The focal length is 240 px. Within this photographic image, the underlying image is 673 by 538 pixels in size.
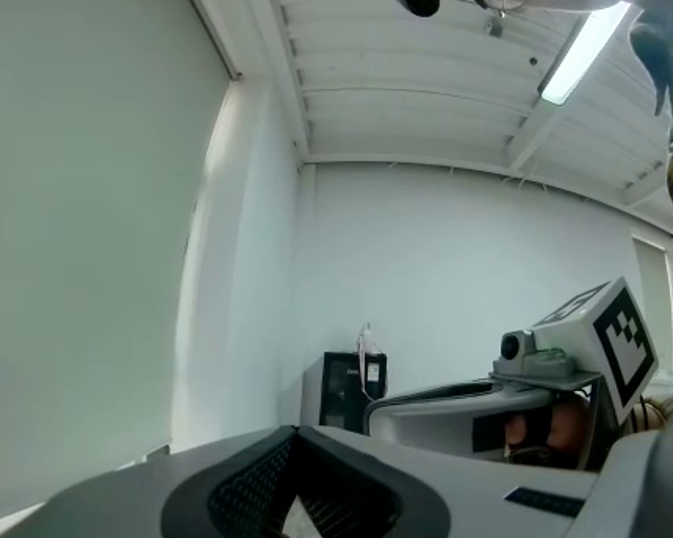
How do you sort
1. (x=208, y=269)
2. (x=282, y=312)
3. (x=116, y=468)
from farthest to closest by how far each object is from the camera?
1. (x=282, y=312)
2. (x=208, y=269)
3. (x=116, y=468)

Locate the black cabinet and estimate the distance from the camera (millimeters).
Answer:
(349, 388), 1240 millimeters

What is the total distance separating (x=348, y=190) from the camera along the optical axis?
78.44 inches

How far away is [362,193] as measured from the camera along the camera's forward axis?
1982 mm

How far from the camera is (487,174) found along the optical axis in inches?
81.22

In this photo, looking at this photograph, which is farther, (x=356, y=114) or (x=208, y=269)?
(x=356, y=114)

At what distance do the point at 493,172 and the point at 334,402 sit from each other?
2.31 meters

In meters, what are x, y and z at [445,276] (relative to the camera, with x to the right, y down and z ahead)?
(0.828, 0.036, 1.783)

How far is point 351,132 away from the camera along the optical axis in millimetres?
1935

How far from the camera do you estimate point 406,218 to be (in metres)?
1.92

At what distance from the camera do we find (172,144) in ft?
2.27

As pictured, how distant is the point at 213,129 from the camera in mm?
962

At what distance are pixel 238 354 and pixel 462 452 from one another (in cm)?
87.5

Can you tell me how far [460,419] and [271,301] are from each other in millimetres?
1214

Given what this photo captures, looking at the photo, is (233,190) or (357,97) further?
(357,97)

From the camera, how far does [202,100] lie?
33.52 inches

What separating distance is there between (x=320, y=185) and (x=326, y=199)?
153 mm

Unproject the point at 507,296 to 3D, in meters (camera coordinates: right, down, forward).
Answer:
(1.384, 0.170, 1.752)
